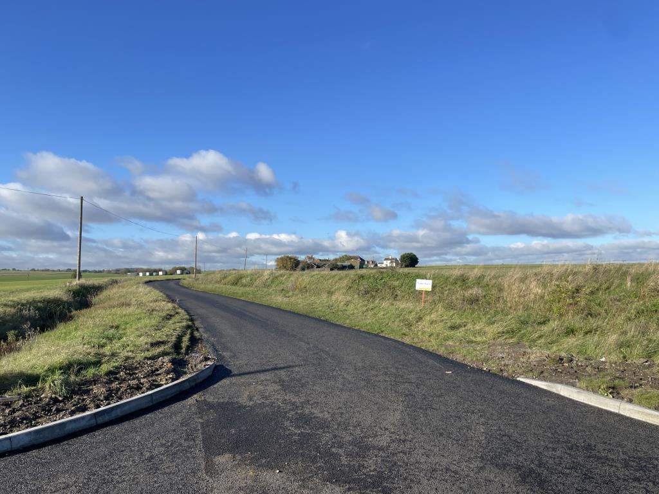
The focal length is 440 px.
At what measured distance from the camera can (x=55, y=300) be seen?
84.1 ft

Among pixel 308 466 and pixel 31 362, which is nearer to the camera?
pixel 308 466

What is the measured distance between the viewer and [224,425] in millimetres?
5715

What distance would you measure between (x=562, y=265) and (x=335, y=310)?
9.99 metres

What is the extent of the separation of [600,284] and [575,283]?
0.79m

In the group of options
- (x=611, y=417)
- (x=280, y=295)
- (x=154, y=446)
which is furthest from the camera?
(x=280, y=295)

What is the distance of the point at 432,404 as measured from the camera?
258 inches

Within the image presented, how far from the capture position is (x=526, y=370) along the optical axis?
28.5 ft

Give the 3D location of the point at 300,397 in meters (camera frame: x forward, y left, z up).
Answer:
(6.93, 0.45, -2.37)

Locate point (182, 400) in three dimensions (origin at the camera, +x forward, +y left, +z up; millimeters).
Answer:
(6980, 2338, -2441)

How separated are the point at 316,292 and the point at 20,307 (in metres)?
17.5

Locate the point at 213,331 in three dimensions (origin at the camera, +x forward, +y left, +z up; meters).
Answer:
(14.23, 3.76, -2.74)

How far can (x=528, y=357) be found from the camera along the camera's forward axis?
31.5ft

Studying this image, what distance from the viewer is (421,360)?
980 cm

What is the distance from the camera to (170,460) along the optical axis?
4695 millimetres

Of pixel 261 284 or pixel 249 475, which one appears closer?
pixel 249 475

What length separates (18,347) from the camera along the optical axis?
45.5ft

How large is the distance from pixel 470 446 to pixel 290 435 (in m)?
2.11

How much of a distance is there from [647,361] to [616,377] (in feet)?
5.36

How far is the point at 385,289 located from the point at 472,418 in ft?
62.9

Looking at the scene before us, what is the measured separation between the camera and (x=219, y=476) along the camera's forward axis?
4.28 meters

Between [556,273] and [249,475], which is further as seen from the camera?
[556,273]

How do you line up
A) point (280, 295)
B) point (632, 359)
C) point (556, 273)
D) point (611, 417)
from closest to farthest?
point (611, 417), point (632, 359), point (556, 273), point (280, 295)
